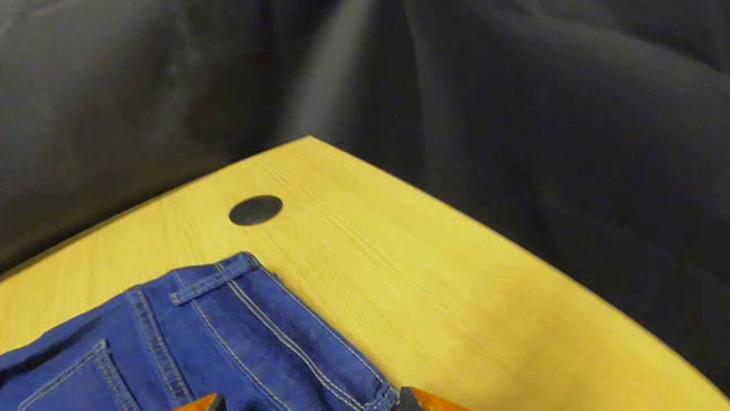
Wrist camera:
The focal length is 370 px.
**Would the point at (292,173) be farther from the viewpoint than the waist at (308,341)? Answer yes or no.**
yes

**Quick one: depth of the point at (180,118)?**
39.5 centimeters

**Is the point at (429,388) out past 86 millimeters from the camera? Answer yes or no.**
yes

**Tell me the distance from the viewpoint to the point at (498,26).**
51.2 centimeters

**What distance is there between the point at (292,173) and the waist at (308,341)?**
28.3 centimeters

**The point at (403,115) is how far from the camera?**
69.6 centimeters

